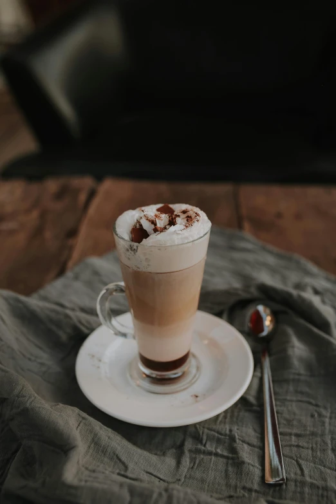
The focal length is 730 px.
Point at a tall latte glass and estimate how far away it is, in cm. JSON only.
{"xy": [160, 291], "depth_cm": 57.3}
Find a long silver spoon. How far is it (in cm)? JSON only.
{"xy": [271, 429], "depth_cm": 54.1}
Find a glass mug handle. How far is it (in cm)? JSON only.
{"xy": [108, 309], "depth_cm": 60.9}
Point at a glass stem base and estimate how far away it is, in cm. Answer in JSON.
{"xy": [165, 377], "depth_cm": 60.8}
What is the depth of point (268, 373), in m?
0.596
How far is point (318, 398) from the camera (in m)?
0.571
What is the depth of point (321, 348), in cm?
61.4
